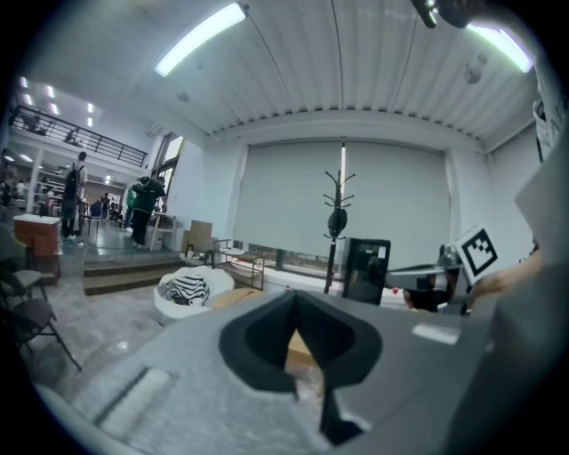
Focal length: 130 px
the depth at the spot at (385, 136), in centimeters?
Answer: 154.5 centimeters.
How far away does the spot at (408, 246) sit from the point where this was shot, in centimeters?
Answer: 141.7 centimeters.
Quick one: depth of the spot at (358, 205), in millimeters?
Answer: 1670 millimeters.
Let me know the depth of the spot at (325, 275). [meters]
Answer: 1.818 meters.
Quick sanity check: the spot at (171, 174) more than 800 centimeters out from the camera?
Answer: No.
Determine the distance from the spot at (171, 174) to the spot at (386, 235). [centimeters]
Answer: 569.0 centimeters.
